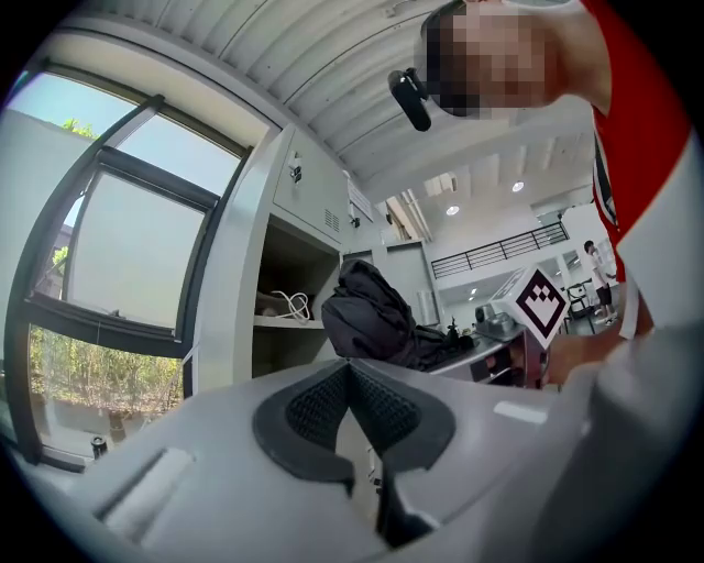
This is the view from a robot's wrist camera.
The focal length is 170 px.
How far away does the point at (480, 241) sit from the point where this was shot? 5419 millimetres.
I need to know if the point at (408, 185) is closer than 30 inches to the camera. No.
